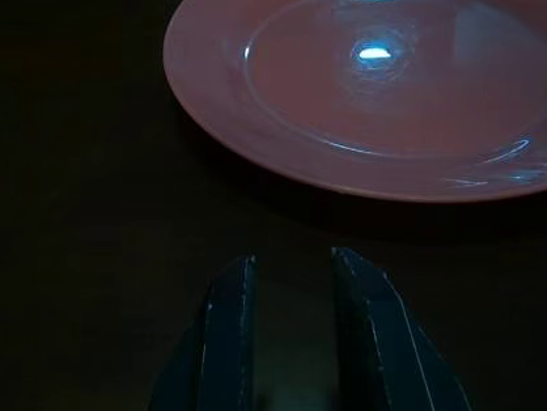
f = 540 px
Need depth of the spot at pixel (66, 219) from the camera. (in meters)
0.181 meters
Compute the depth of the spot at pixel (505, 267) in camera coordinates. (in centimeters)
16.2 centimeters
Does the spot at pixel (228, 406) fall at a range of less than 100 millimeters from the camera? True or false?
true
